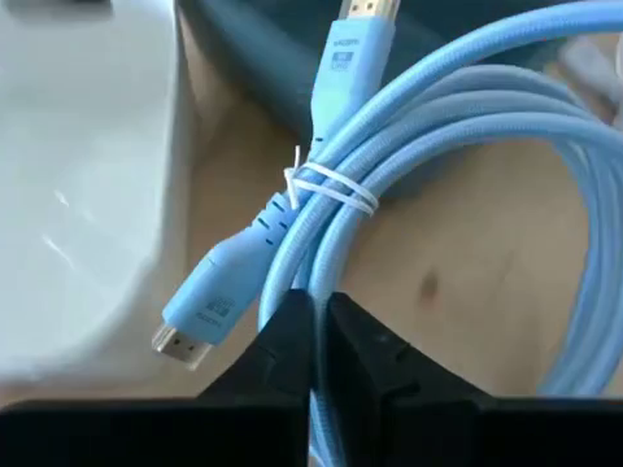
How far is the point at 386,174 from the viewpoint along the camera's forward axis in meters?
0.098

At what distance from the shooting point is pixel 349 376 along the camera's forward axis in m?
0.077

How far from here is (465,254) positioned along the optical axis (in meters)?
0.225

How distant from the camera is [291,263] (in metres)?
0.098

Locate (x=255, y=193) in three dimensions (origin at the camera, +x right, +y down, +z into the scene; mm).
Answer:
(-33, -23, 242)

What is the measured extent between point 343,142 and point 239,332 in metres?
0.133

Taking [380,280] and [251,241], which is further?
[380,280]

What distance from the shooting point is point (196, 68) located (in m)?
0.289

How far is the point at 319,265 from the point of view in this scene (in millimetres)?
99

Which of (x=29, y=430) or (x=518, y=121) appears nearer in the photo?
(x=29, y=430)

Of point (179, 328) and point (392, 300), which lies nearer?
point (179, 328)

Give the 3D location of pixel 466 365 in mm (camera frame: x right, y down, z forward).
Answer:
(71, 61, 199)

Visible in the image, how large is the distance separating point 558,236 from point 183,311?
20.8 centimetres

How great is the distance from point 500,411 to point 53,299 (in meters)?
0.223

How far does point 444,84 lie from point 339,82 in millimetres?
26

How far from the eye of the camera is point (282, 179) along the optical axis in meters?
0.247

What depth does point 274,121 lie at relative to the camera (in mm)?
266
